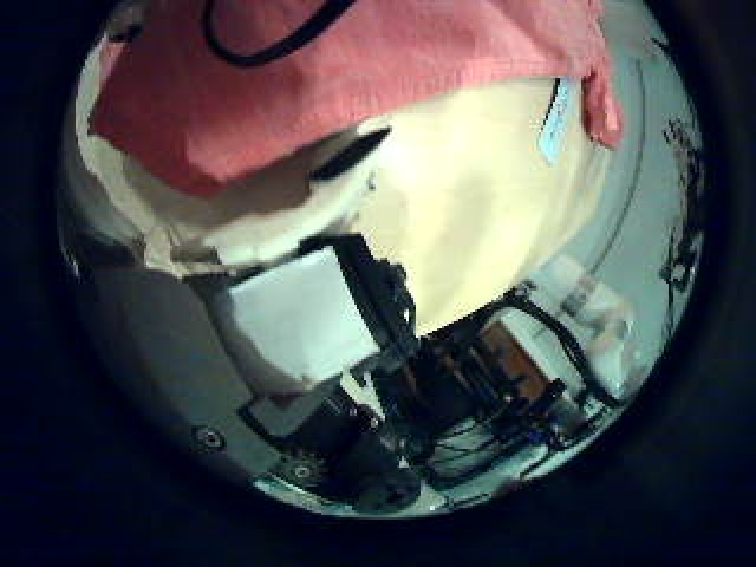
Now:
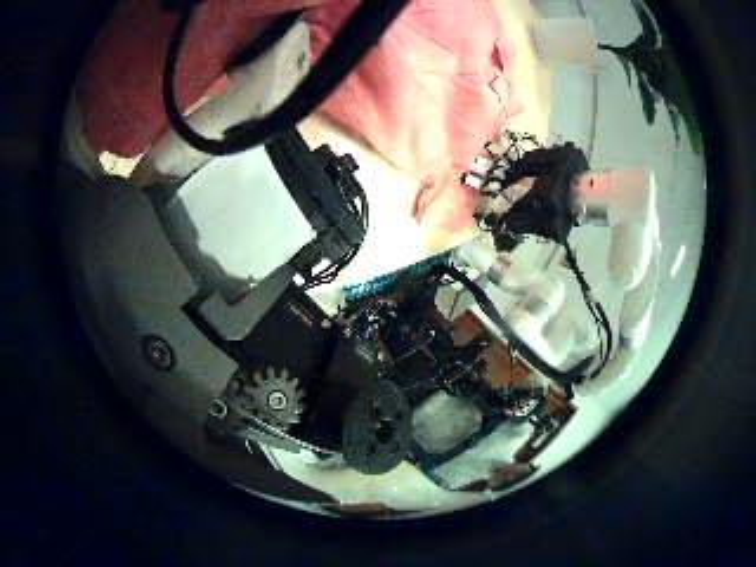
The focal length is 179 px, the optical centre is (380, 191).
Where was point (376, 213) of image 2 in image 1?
[473, 249]
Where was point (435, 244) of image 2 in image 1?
[521, 277]
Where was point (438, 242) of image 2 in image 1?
[524, 273]
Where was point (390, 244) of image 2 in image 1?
[474, 293]
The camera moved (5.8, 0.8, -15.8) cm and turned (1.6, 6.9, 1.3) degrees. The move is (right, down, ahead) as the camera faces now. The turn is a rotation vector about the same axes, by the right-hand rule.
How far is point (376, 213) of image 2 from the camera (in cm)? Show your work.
Match in image 1: (473, 249)
Lens distortion: too large to triangulate
Depth ≈ 27.5 cm
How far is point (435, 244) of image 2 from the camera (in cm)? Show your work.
Match in image 1: (521, 277)
Lens distortion: too large to triangulate
Depth ≈ 37.3 cm
